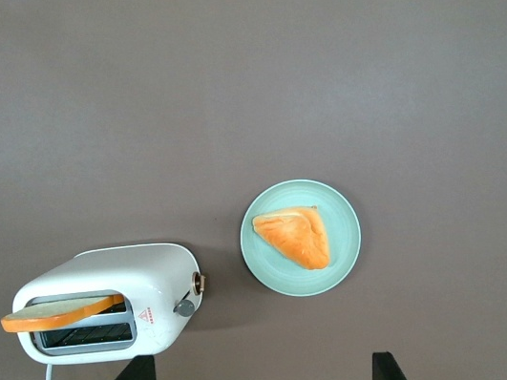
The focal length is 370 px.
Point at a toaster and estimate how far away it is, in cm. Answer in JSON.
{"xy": [156, 281], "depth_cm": 49.8}
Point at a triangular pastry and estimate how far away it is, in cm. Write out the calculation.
Location: (293, 230)
Edge pixels: (271, 245), (326, 234)
Size in the image = sqrt((326 - 271)^2 + (245 - 234)^2) = 56 px
Physical size: about 9.3 cm
Distance from the camera = focal length * physical size / size in the image = 370 * 9.3 / 56 = 61.4 cm
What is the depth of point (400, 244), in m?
0.638
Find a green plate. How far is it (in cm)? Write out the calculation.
Location: (270, 266)
Edge pixels: (241, 237), (360, 237)
Size in the image = 360 - 241 = 119 px
Physical size: about 20.1 cm
Distance from the camera = focal length * physical size / size in the image = 370 * 20.1 / 119 = 62.5 cm
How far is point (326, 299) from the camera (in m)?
0.659
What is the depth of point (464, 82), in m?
0.584
